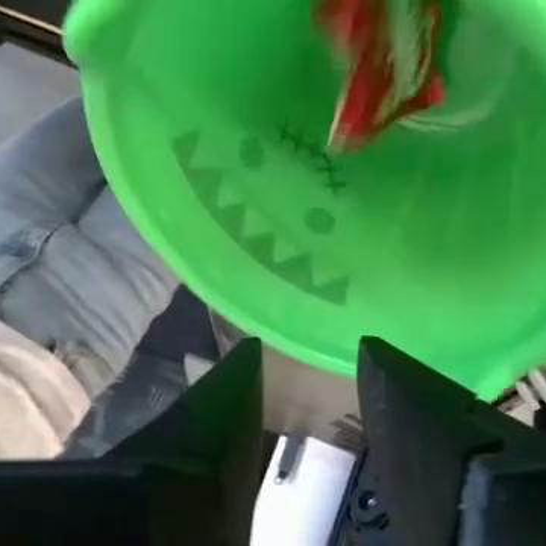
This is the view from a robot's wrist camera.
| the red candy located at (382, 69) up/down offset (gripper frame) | up by 63 mm |
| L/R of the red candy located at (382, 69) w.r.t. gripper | right |
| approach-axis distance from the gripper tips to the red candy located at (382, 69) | 117 mm |
